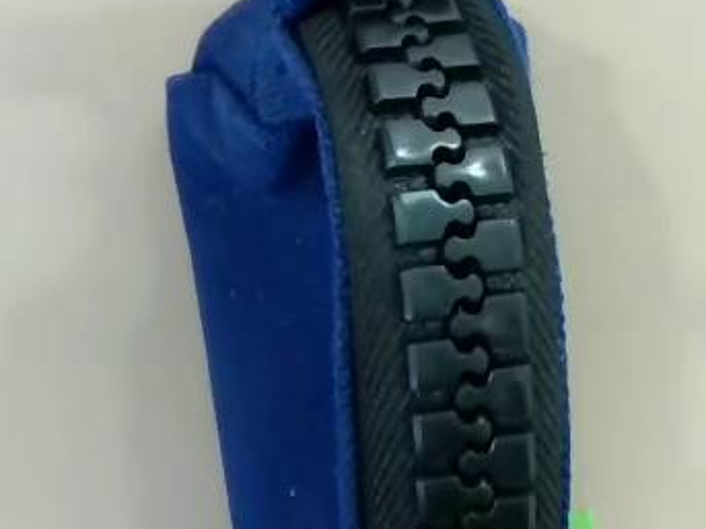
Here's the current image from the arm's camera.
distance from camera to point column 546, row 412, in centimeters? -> 8.4 centimeters
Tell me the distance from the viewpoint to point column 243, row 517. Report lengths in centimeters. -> 16.2 centimeters
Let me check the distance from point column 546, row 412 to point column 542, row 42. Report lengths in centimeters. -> 10.8 centimeters
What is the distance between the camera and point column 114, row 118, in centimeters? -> 16.0 centimeters
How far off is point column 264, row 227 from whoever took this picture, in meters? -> 0.130 meters
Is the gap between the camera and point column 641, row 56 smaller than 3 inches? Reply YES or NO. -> NO
